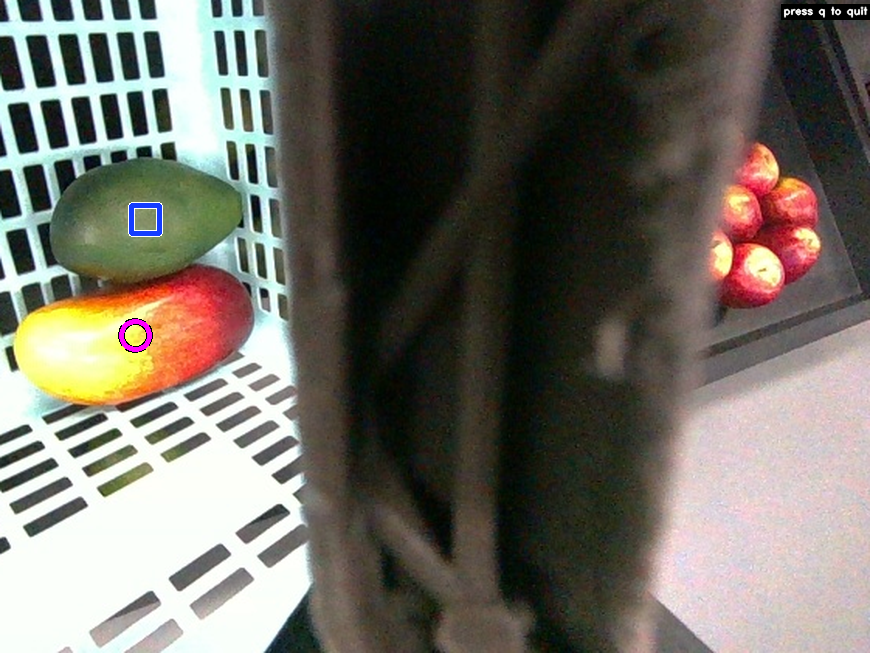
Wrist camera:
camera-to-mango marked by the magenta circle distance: 11.2 inches
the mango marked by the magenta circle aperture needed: 2.0 inches
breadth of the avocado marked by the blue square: 2.2 inches
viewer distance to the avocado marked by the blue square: 10.9 inches
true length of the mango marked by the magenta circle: 4.3 inches
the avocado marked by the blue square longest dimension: 3.5 inches
